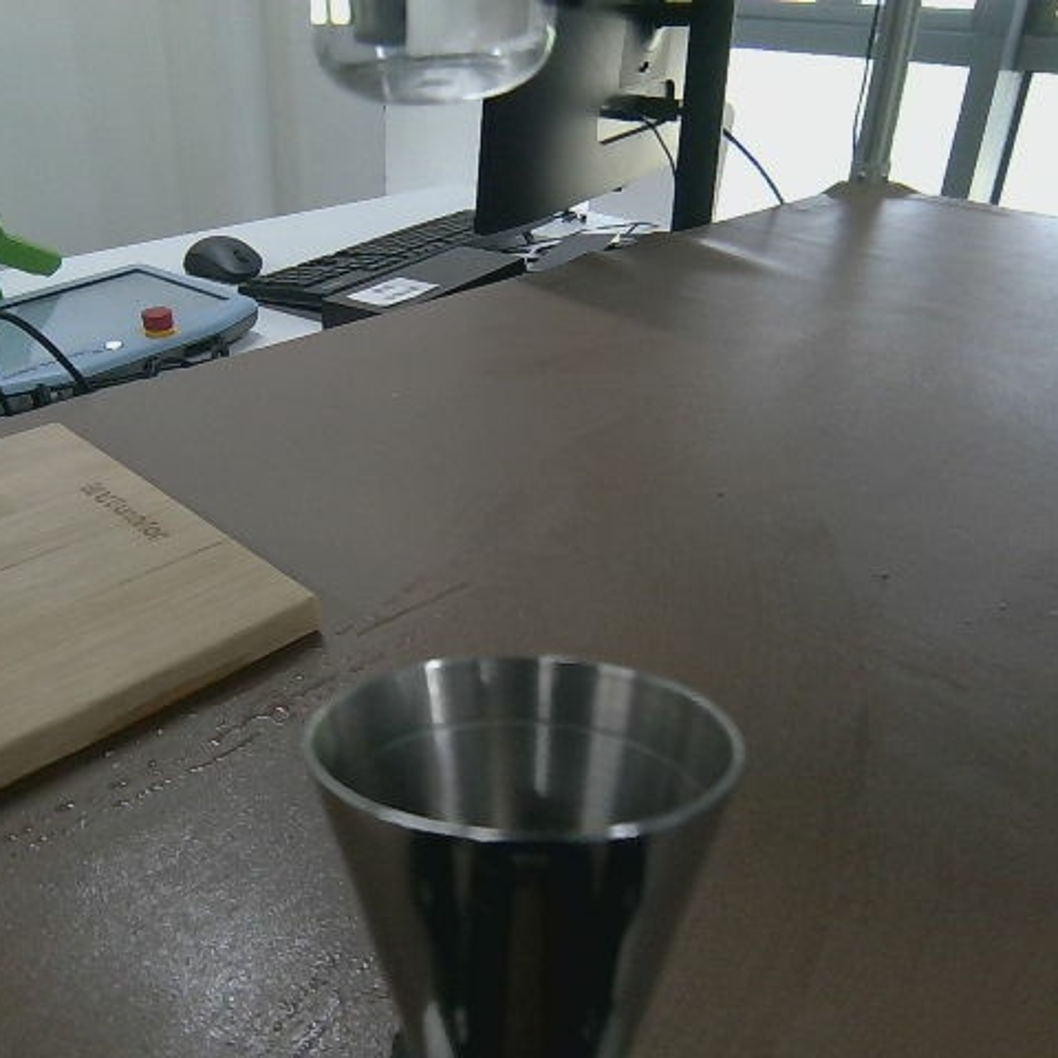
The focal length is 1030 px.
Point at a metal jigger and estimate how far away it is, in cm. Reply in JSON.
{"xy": [523, 805], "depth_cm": 13.3}
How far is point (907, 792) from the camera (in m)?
0.344
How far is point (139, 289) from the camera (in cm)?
108.1
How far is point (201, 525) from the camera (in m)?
0.467
